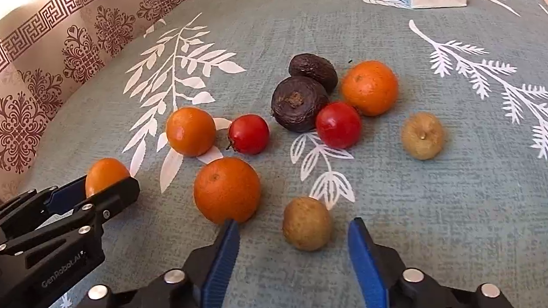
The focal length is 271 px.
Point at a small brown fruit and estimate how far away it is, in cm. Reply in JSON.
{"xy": [307, 223], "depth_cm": 12.4}
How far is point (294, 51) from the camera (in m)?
0.266
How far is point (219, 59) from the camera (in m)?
0.292
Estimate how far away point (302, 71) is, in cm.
19.1
